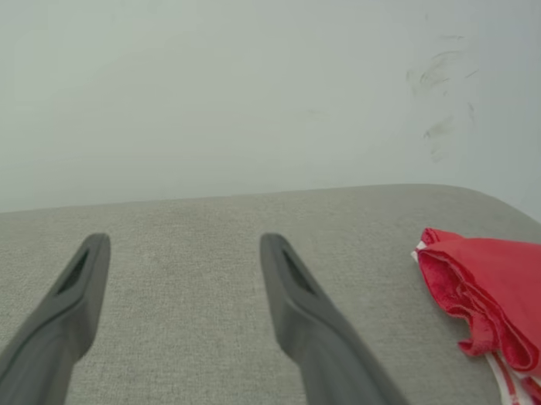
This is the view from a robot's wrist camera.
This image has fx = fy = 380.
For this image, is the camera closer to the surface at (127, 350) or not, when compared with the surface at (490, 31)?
Yes.
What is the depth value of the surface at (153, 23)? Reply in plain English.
Along the camera's viewing axis, the surface at (153, 23) is 58.4 centimeters out.
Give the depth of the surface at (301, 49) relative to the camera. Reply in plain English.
From where the picture was taken, the surface at (301, 49) is about 63.2 centimeters away.
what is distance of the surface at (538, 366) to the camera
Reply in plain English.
The range from the camera to the surface at (538, 366) is 23.5 centimeters.
